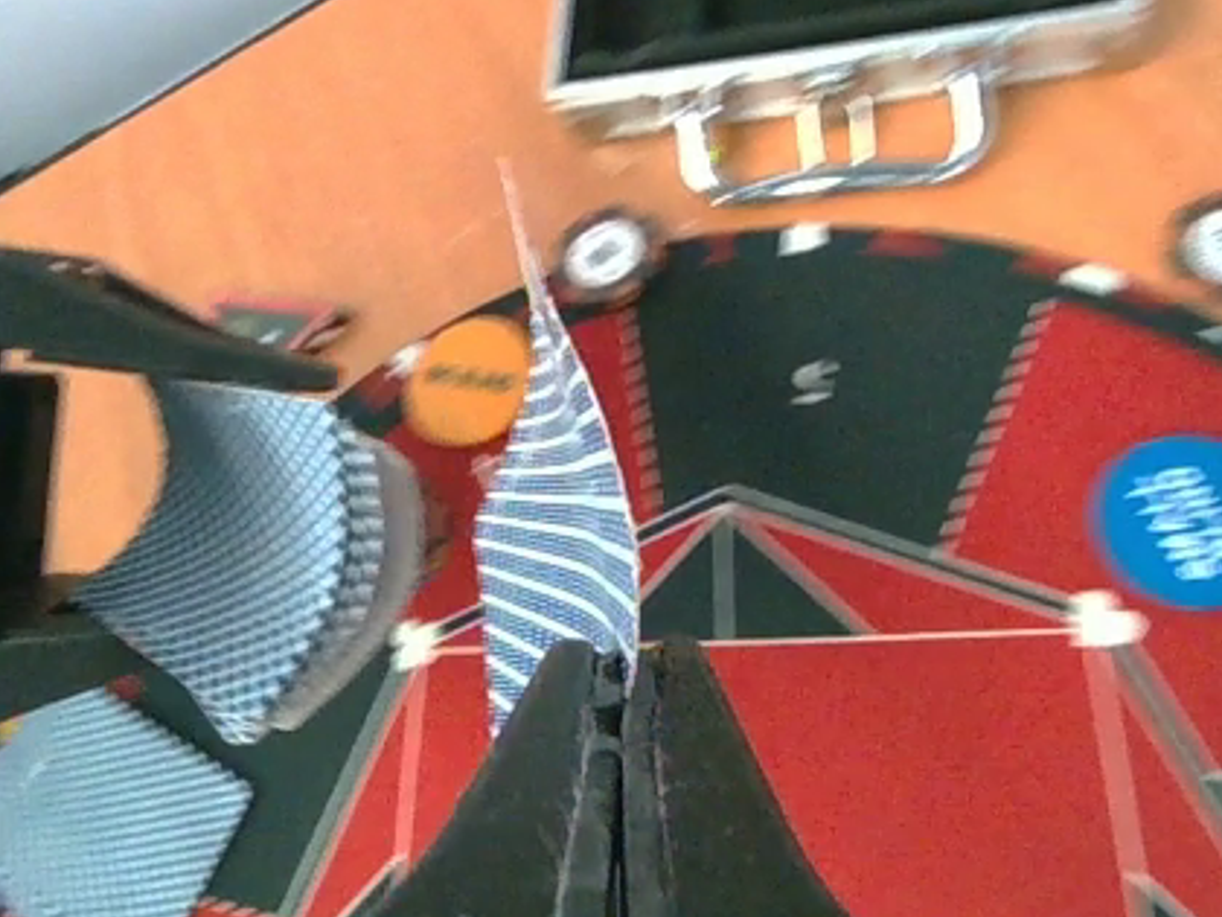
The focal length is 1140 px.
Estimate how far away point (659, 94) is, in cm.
41.0
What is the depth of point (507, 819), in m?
0.066
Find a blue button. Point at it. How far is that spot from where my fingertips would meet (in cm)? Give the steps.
Where the fingertips would meet: pixel (633, 685), depth ≈ 9.6 cm
Blue button: pixel (1194, 522), depth ≈ 31.3 cm
Forward = object depth − fingertip depth = 31.3 − 9.6 = 21.7 cm
Right of the fingertips ≈ 15.9 cm
Down from the fingertips ≈ 3.0 cm
Distance = √(forward² + right² + down²) = √(21.7² + 15.9² + 3.0²) = 27.1 cm
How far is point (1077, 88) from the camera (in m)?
0.390
